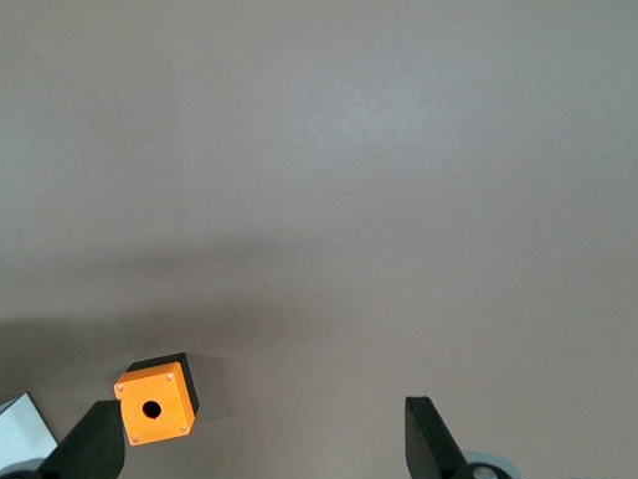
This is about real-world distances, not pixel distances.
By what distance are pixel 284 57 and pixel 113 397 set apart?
47.7cm

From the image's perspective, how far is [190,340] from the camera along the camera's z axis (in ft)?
1.976

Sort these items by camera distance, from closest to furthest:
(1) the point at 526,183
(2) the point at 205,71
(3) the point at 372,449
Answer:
(2) the point at 205,71, (1) the point at 526,183, (3) the point at 372,449

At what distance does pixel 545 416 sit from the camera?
25.24 inches

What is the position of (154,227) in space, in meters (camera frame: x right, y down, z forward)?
(-0.201, -0.014, 0.577)

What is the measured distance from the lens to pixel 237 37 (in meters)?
0.547

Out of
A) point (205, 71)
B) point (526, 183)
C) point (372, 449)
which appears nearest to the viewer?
point (205, 71)

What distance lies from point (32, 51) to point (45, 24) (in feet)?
0.114

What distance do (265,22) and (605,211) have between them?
18.43 inches

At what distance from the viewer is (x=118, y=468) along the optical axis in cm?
15.3

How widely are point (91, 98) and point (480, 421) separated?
63.3 centimetres

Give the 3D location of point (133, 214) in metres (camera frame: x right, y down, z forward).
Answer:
(-0.226, -0.031, 0.573)

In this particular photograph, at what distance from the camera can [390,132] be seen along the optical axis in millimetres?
573

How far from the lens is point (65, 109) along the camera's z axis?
55.0 cm

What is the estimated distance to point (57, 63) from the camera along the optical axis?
0.541m

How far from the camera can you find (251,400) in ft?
2.032

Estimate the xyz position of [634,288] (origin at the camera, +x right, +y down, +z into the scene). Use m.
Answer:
(0.395, 0.061, 0.617)

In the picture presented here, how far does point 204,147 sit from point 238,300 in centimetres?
19.3

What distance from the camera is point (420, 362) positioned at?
622mm

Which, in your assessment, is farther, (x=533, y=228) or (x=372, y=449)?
(x=372, y=449)

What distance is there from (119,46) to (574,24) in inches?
20.82

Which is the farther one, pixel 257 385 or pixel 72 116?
pixel 257 385

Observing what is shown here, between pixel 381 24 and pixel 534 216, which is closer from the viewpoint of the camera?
pixel 381 24
